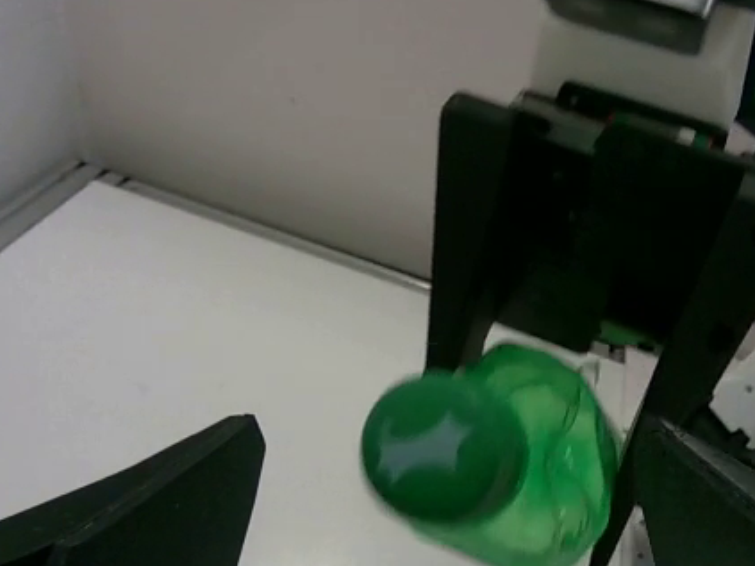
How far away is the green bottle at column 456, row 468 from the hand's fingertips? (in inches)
0.6 inches
